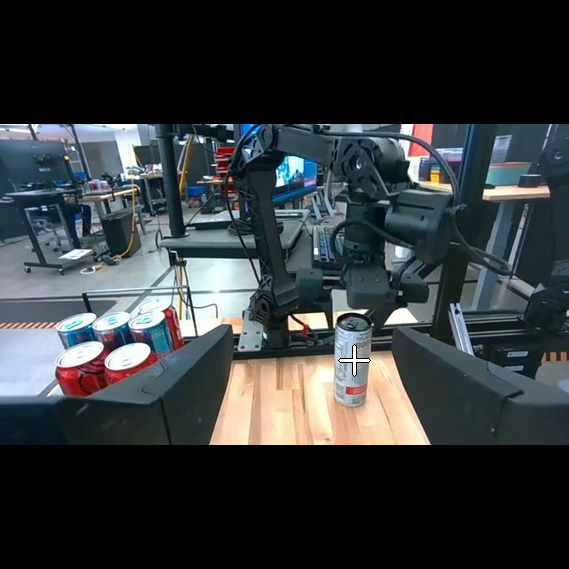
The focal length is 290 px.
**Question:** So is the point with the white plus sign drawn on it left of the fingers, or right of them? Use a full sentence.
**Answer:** In the photo, the point with the white plus sign drawn on it is found to the right of the gripper.

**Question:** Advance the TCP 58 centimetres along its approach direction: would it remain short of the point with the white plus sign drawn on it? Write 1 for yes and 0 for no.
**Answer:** 0

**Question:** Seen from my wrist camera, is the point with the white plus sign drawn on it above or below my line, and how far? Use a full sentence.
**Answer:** From the hand camera's perspective, the point with the white plus sign drawn on it is offset from the gripper centerline by 20.1 centimetres down.

